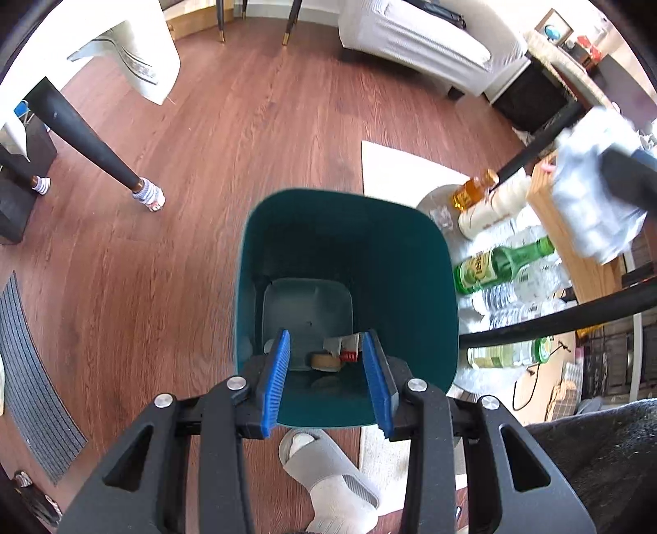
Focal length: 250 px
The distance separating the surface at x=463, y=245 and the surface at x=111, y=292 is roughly 763 millimeters.
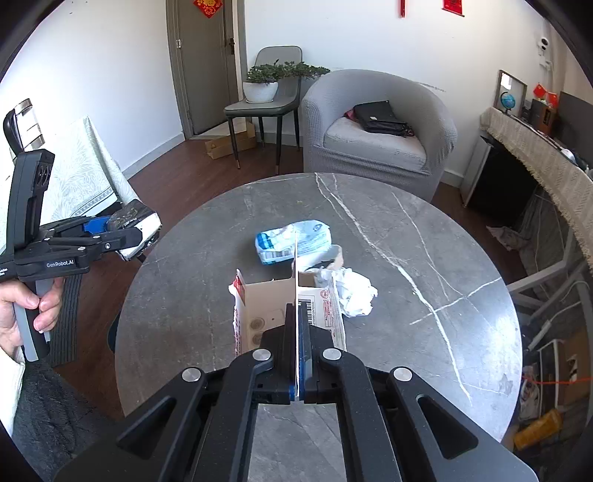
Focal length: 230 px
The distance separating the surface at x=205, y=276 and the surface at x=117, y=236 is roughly 107 millimeters.
